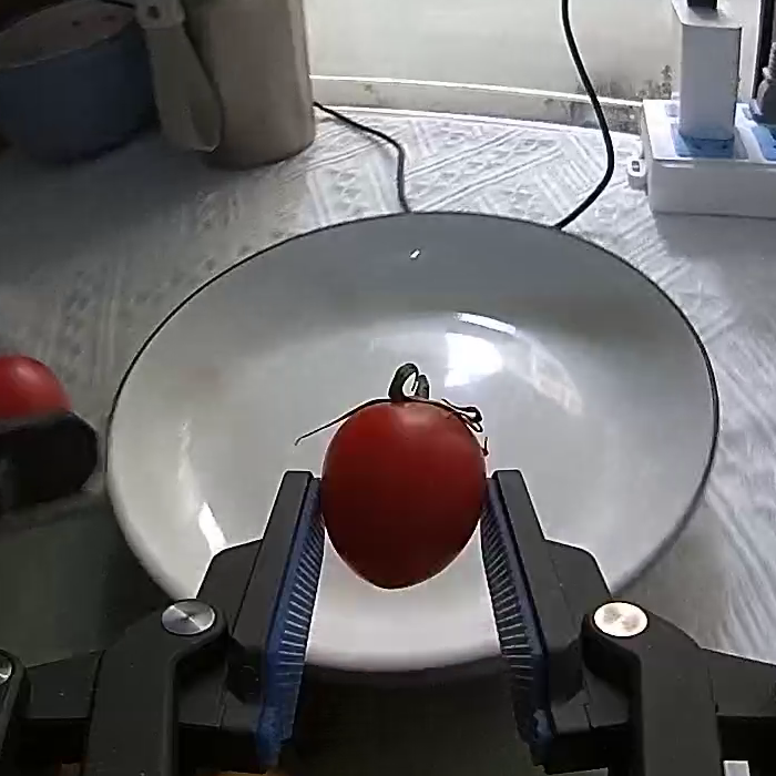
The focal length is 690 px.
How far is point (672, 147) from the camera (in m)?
0.288
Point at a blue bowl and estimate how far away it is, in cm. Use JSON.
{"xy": [61, 78], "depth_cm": 35.1}
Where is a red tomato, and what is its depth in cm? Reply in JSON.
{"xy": [406, 463], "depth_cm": 10.6}
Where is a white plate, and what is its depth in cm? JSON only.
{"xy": [590, 383], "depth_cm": 21.2}
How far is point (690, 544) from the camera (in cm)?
17.3
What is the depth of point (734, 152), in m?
0.278
